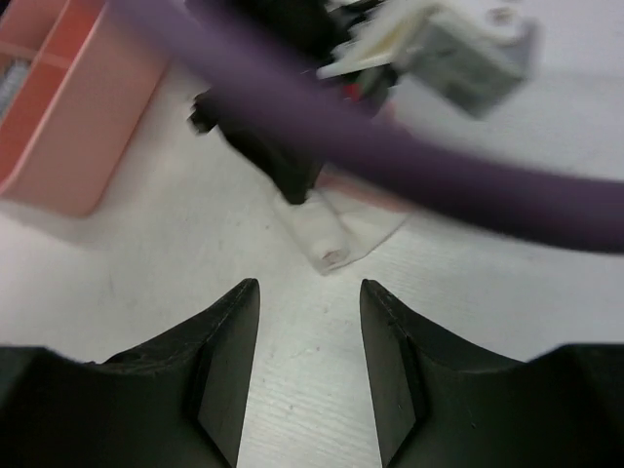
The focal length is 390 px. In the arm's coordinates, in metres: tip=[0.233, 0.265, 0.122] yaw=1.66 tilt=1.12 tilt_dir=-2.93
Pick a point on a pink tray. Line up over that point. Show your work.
Pink tray: pixel (68, 126)
Where the gripper would land: (346, 301)
Error right in the picture ≈ -0.198 m
Error up in the picture ≈ 0.126 m
Picture right, in the arm's axes = (cos(yaw), sin(yaw)) = (cos(1.66), sin(1.66)) = (-0.089, 0.996)
Picture up, in the arm's axes = (-sin(yaw), cos(yaw)) = (-0.996, -0.089)
Move = error right · picture right + error up · picture up = -0.198 · (-0.089, 0.996) + 0.126 · (-0.996, -0.089) = (-0.108, -0.208) m
Goal = tip + move = (0.233, 0.265) + (-0.108, -0.208) = (0.125, 0.057) m
Distance to move = √((-0.108)² + (-0.208)²) = 0.234 m
Lined up before the move (within 0.02 m)? 0.234 ≥ 0.02, so no
